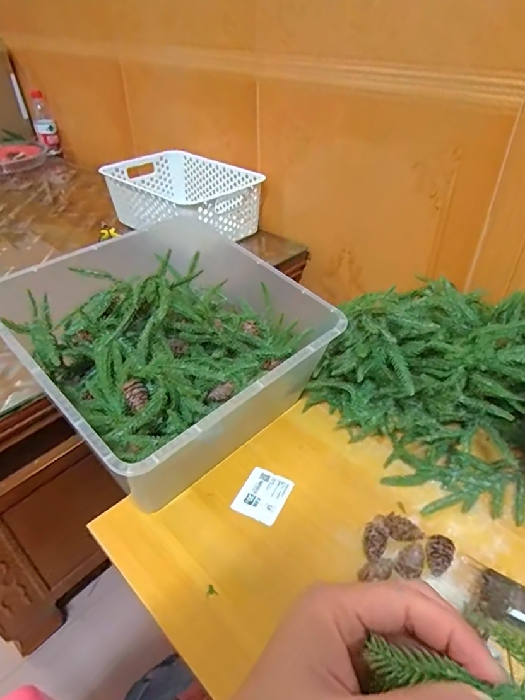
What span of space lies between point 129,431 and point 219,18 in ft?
3.968

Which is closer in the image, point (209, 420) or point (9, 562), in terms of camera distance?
point (209, 420)

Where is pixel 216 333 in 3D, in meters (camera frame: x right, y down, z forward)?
(-0.053, -0.019, 0.519)

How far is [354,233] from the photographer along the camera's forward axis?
817mm

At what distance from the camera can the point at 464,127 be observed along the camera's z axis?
601mm

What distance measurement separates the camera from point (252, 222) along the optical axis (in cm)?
91.6

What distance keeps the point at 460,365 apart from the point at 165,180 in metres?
0.848

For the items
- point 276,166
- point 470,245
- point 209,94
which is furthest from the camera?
point 209,94

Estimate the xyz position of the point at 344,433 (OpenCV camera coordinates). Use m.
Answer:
(0.101, 0.103, 0.550)

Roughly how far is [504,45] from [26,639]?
1.169 m

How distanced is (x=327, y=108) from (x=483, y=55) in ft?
0.825

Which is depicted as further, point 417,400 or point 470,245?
point 470,245

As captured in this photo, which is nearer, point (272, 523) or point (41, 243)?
point (272, 523)

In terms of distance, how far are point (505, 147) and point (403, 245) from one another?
20.6cm

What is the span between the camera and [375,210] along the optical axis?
0.761 metres

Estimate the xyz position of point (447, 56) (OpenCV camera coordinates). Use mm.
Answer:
(240, -380, 580)

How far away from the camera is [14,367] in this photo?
0.607 m

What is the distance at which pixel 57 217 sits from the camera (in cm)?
107.1

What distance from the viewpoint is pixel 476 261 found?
67.1 cm

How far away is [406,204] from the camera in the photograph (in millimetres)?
712

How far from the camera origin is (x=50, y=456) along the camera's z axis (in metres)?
0.668

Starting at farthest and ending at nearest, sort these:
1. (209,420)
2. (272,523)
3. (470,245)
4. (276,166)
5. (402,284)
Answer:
(276,166) → (402,284) → (470,245) → (272,523) → (209,420)
